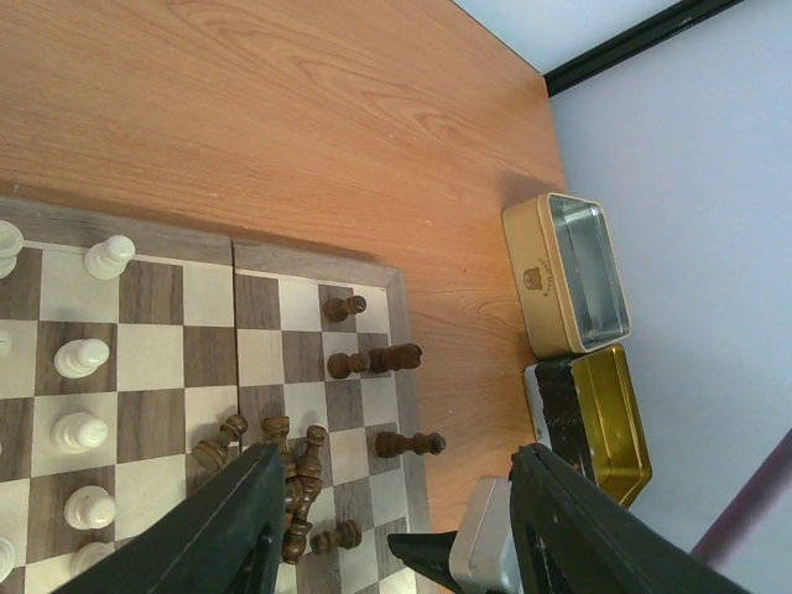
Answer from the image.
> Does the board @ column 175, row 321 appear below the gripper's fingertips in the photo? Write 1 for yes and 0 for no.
0
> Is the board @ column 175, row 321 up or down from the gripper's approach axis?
down
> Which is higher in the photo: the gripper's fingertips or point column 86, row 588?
the gripper's fingertips
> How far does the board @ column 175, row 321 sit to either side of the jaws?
left by 0.109 meters
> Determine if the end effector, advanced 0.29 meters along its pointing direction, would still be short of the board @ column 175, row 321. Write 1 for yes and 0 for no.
0
